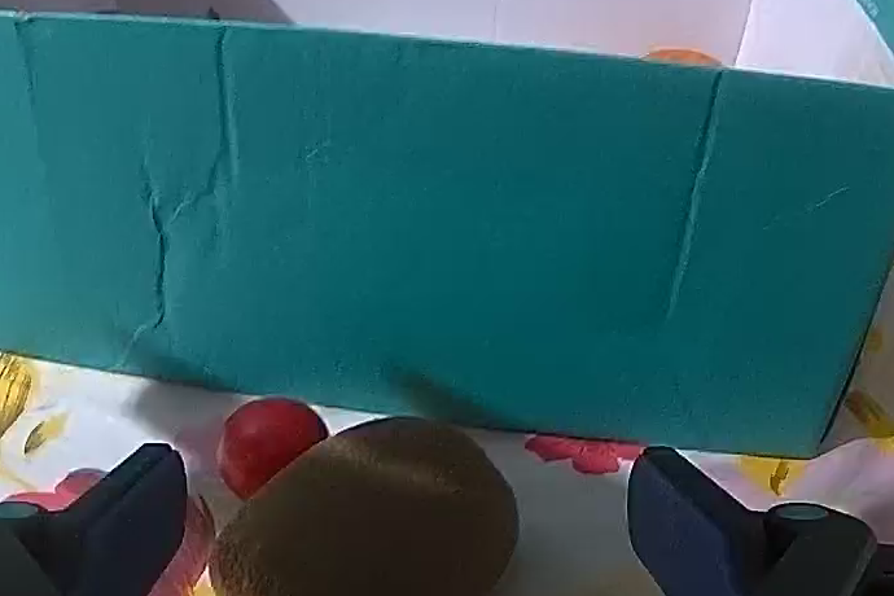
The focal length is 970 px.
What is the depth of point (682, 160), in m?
0.199
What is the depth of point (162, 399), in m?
0.258
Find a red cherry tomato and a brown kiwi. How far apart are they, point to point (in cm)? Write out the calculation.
Red cherry tomato: at (271, 445), depth ≈ 21.9 cm
Brown kiwi: at (366, 546), depth ≈ 18.4 cm
Difference across the image ≈ 2.6 cm
Depth difference = 21.9 - 18.4 = 3.5 cm
Distance = √(difference across the image² + depth difference²) = √(2.6² + 3.5²) = 4.4 cm
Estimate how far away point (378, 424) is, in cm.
20.8
